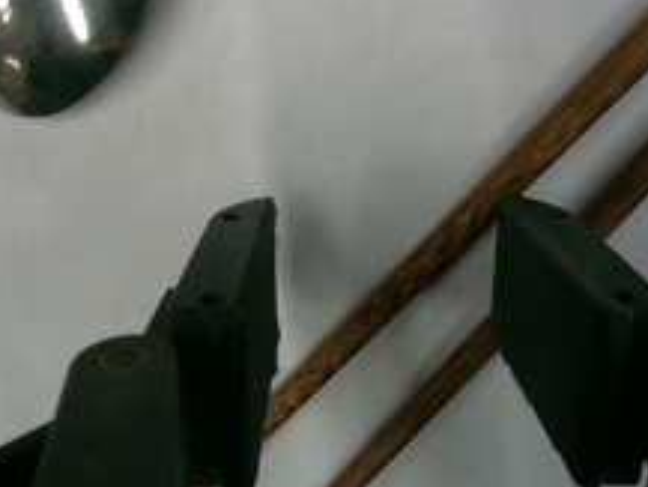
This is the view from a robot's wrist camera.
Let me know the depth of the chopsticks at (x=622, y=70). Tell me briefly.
Close to 9.8 cm.

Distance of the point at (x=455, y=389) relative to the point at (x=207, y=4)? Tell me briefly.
Estimated: 8.1 cm.

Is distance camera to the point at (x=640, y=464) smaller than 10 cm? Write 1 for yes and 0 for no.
1

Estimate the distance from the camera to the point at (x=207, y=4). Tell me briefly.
Somewhere near 10.6 cm.

